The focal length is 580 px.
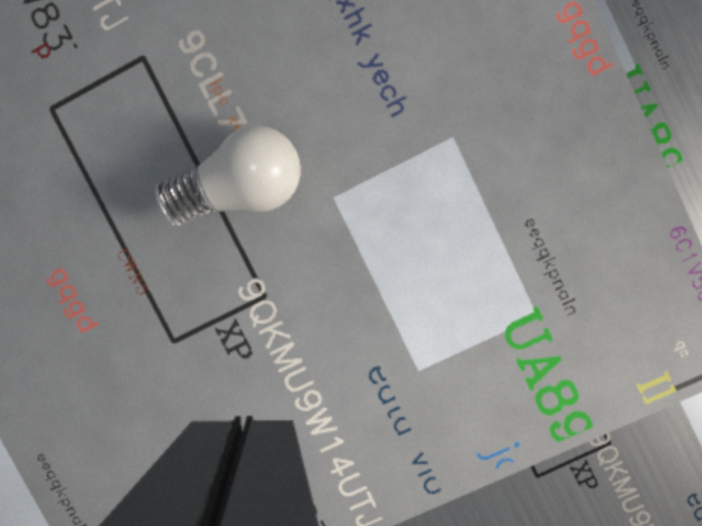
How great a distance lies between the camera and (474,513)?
228mm

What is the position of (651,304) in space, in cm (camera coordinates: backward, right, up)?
(-21.9, 11.2, -1.6)

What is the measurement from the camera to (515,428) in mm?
224

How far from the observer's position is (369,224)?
221 millimetres

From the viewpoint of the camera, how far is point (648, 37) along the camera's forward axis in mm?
213

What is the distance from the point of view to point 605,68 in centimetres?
21.3

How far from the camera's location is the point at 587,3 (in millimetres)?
212

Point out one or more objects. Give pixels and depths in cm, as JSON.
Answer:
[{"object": "bulb", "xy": [235, 177], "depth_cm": 19.3}]

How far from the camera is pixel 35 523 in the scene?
235 mm

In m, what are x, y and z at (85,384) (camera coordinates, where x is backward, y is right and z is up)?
(-0.230, -0.107, -0.050)

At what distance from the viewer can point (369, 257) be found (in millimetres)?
222
